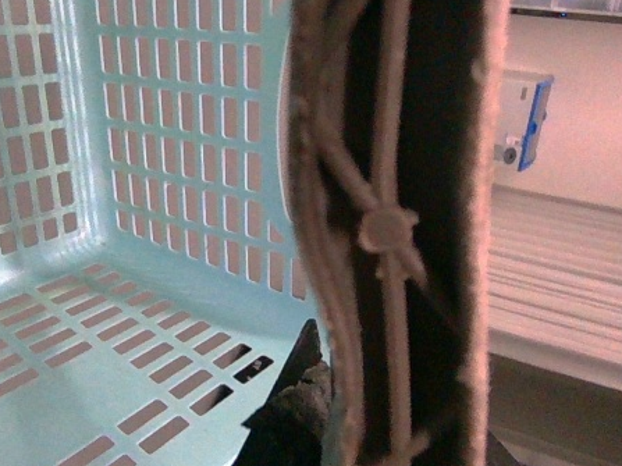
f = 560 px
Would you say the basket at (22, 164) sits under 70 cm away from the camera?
Yes.

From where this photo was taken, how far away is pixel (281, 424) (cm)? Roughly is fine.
8 cm.

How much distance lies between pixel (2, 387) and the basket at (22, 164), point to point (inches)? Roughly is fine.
5 in.

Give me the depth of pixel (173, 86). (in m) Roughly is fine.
0.30 m.

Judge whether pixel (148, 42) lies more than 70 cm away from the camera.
No.

